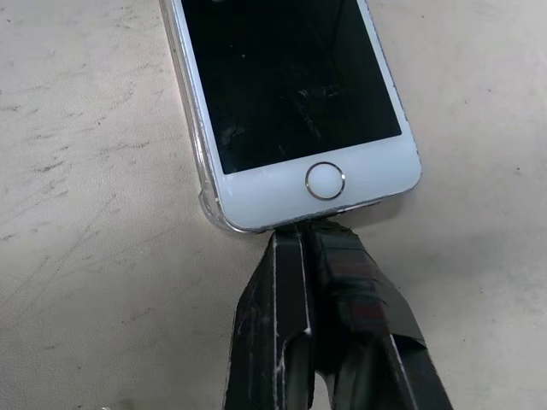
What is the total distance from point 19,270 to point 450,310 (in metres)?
0.127

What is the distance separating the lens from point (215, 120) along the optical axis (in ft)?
0.283

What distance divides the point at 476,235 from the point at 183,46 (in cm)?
10.8

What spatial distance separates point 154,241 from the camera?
0.313 ft

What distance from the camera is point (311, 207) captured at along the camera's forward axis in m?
0.086

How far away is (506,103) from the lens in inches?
4.74

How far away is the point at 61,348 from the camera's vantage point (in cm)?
8.8

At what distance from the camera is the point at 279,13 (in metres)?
0.096

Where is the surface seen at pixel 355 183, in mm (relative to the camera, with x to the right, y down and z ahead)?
(23, -6, 89)

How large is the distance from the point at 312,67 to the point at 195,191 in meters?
0.049

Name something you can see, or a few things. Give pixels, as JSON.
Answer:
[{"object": "clear plastic phone case", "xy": [202, 175]}]

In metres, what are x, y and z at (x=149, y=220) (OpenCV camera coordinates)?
(-0.034, 0.005, 0.096)

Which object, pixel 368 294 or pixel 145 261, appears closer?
pixel 368 294

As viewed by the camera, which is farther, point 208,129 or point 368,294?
point 208,129

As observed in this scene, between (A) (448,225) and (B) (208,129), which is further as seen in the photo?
(A) (448,225)

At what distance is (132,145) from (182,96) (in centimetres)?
2.1

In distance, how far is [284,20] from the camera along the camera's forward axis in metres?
0.096

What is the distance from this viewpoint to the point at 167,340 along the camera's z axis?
0.303 ft
